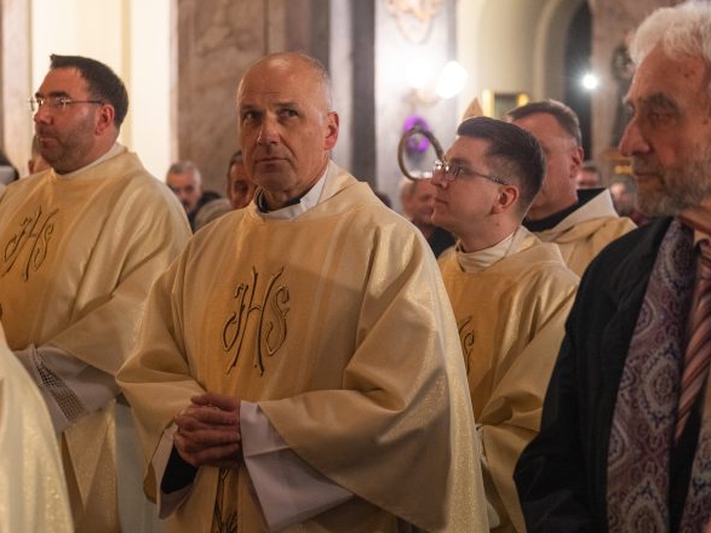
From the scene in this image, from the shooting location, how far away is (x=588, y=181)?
9280 millimetres

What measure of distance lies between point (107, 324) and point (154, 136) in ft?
34.3

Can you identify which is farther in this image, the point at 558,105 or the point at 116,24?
the point at 116,24

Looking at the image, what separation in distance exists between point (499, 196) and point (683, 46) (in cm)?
167

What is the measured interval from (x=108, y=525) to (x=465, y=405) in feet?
6.54

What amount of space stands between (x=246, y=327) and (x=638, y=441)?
4.54ft

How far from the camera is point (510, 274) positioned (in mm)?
4279

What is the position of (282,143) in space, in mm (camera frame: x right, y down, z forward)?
(-198, -334, 3751)

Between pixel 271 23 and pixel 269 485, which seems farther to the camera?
pixel 271 23

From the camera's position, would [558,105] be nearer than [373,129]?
Yes

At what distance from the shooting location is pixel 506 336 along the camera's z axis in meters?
4.17

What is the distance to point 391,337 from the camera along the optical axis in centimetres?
351

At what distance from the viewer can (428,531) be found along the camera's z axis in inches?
138

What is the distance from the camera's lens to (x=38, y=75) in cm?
1332

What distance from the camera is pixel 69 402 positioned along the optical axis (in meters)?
4.91

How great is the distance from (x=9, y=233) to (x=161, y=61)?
10.1 meters

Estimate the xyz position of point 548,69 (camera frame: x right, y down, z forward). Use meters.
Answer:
(2.35, -2.40, 16.84)

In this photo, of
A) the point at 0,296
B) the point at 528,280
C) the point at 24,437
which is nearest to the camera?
the point at 24,437

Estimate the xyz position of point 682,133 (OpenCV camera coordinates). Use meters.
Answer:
(0.64, -0.26, 2.70)

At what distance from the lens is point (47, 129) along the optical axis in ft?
17.3

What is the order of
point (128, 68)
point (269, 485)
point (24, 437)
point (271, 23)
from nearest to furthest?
point (24, 437) < point (269, 485) < point (271, 23) < point (128, 68)

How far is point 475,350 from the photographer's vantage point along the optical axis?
13.9 ft

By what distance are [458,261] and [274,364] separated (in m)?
1.03
